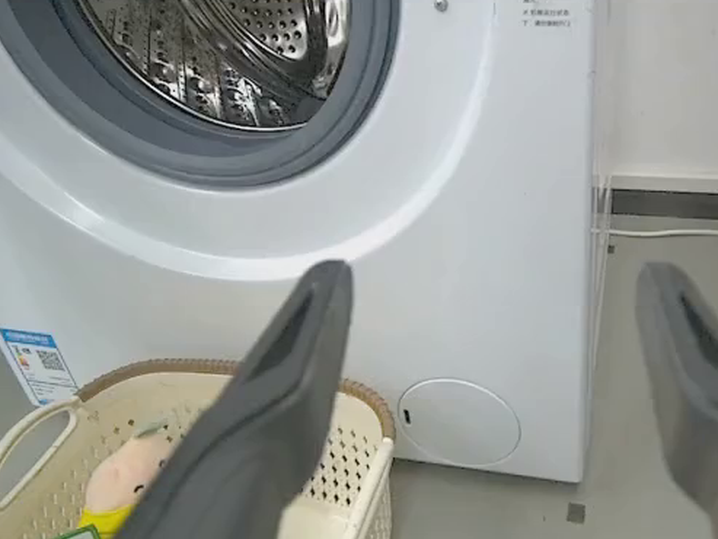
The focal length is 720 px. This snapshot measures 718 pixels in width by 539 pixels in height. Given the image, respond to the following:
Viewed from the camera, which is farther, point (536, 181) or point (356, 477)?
point (356, 477)

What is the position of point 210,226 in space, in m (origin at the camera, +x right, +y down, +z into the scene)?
(-0.123, -0.038, 0.634)

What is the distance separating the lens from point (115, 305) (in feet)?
2.324

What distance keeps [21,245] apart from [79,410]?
16.3cm

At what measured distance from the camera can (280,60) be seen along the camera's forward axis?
969 mm

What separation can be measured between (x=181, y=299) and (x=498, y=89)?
0.358m

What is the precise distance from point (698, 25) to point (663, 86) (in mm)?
93

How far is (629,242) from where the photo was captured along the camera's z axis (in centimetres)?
100.4

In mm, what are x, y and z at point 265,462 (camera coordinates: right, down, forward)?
(-10, 21, 83)

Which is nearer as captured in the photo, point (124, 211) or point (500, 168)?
point (500, 168)

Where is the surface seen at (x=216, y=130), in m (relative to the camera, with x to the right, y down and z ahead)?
(-0.117, -0.117, 0.619)

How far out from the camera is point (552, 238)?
0.501 metres

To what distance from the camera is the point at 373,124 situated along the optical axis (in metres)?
0.524

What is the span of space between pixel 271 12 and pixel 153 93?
336 mm

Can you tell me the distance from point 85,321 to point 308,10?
1.467 feet

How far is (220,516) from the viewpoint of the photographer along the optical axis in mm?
76

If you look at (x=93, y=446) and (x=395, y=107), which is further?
(x=93, y=446)

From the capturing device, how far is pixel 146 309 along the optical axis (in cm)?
69.6

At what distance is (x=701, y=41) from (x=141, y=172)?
704mm

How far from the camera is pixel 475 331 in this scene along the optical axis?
57.6cm

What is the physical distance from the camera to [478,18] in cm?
44.8

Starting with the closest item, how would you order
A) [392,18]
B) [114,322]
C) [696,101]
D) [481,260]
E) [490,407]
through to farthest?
[392,18]
[481,260]
[490,407]
[114,322]
[696,101]

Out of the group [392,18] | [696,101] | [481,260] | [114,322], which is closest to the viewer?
[392,18]
